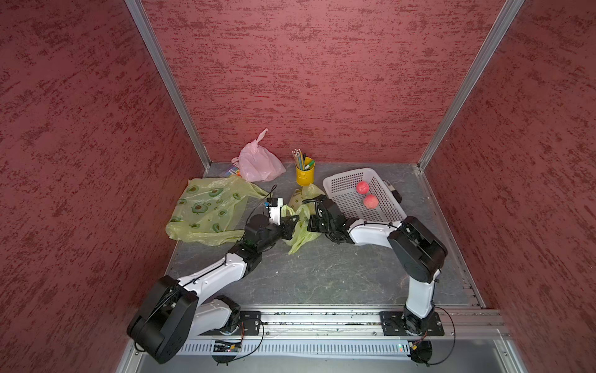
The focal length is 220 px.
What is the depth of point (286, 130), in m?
1.10
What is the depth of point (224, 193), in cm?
106.5
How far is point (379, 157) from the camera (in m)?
1.23
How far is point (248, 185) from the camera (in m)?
1.05
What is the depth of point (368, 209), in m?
1.04
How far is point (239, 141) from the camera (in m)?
1.15
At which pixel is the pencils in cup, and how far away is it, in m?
(304, 163), 1.101 m
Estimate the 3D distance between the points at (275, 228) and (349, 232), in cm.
23.6
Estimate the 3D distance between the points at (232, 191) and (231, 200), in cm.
4.9
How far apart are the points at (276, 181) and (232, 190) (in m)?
0.22
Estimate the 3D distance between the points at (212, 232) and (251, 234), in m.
0.38
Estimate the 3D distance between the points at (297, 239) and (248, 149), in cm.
50.7
